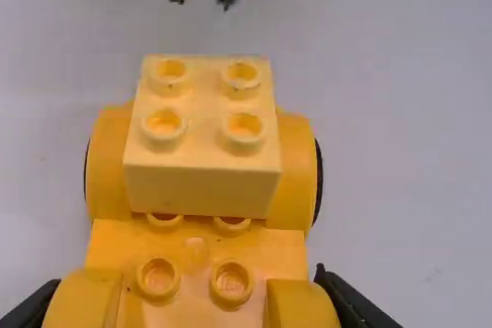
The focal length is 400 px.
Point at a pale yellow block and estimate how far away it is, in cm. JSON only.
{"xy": [204, 136], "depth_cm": 8.4}
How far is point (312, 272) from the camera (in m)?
0.110
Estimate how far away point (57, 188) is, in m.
0.124
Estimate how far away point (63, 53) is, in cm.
16.0
